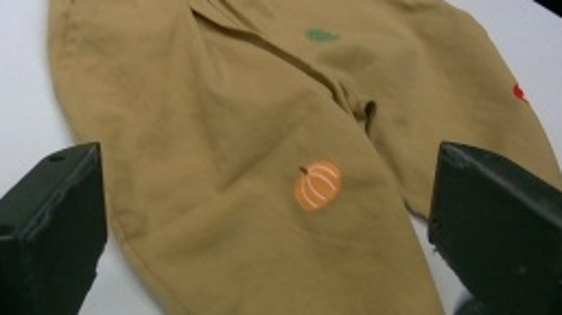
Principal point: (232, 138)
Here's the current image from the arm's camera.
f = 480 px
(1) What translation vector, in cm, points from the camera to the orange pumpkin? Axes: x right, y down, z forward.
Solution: 4.8, 2.6, 26.4
